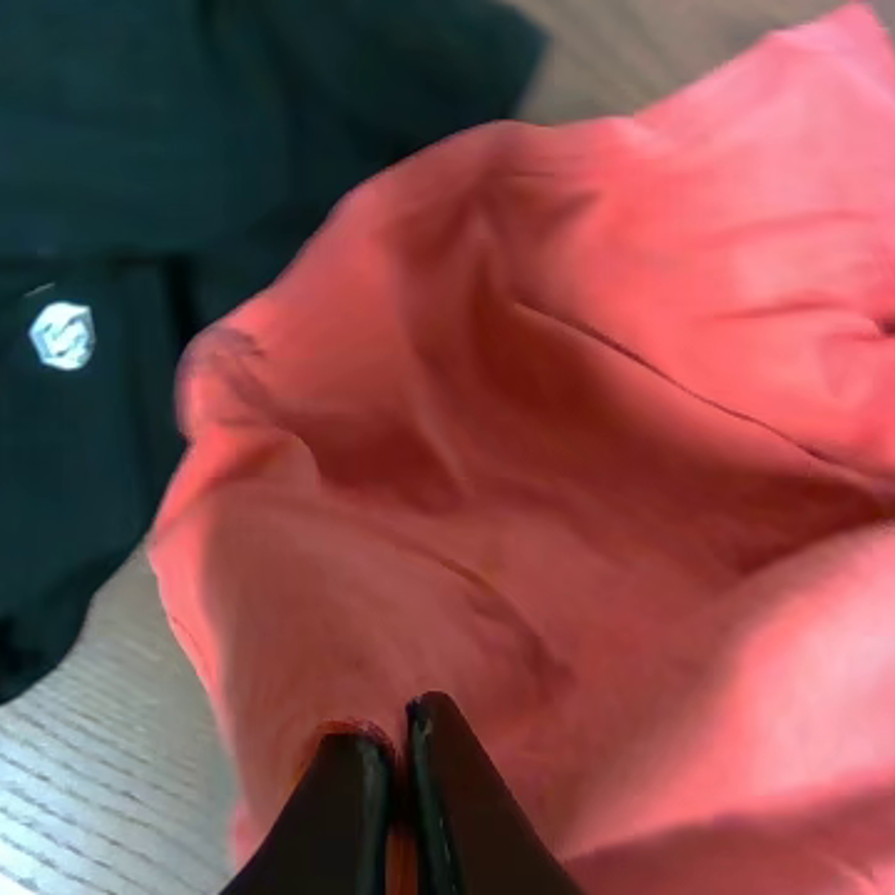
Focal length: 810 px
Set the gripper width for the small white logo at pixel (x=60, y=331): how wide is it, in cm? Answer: around 1.8 centimetres
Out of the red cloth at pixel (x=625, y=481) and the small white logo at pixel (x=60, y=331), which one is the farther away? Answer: the red cloth
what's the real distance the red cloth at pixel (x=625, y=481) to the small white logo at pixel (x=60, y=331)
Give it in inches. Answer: around 7.5 inches
